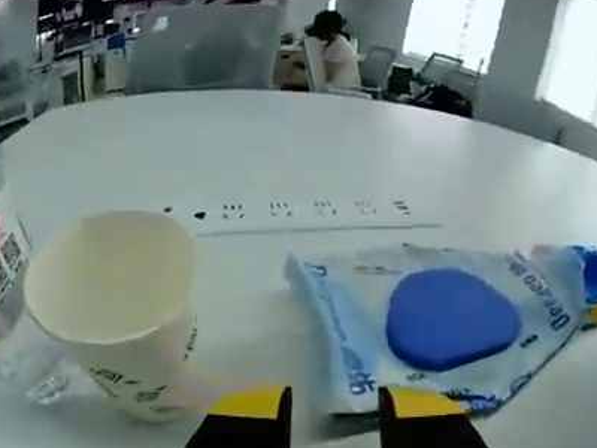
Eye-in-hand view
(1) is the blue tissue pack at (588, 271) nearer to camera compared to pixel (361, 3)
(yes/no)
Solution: yes
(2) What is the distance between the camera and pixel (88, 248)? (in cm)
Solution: 12.1 centimetres
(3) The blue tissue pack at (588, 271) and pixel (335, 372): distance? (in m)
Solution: 0.278 metres
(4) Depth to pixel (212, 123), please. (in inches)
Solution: 20.6 inches
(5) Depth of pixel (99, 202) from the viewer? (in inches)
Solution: 11.9 inches
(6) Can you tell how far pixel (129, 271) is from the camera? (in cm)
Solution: 12.4 centimetres
